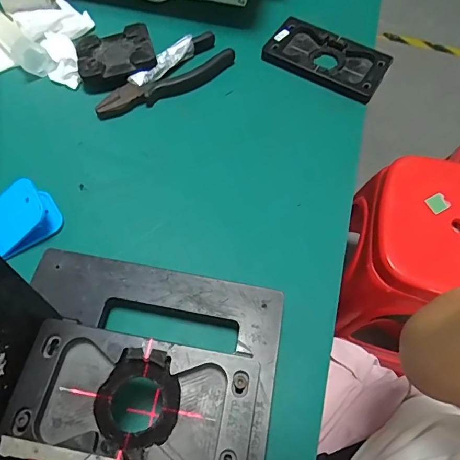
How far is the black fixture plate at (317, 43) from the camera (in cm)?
44.6
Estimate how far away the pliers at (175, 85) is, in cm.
42.3
